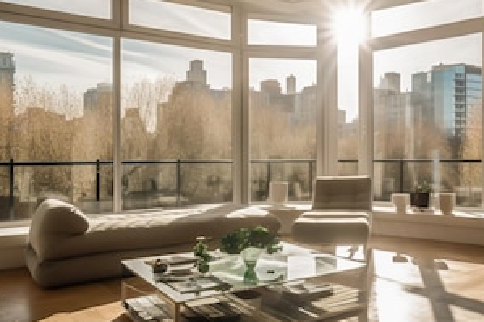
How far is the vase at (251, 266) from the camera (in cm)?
296.9
